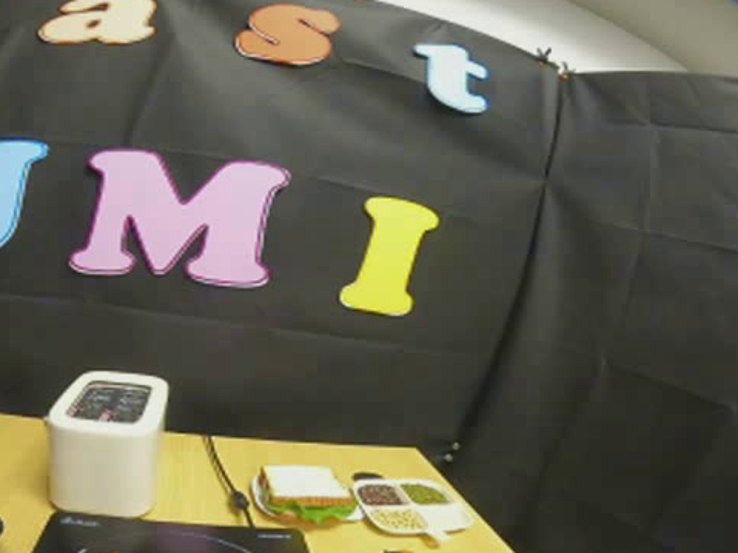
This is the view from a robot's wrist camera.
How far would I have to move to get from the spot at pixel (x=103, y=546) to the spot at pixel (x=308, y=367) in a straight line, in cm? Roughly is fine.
66 cm
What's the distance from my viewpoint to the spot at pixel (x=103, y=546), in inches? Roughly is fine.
I'd estimate 12 in.
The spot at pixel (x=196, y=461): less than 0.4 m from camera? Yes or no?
no
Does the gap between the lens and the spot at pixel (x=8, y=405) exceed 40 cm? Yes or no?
yes
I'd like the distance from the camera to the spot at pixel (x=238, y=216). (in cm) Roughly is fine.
Roughly 88 cm.
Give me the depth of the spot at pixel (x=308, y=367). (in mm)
Estimated at 955 mm.
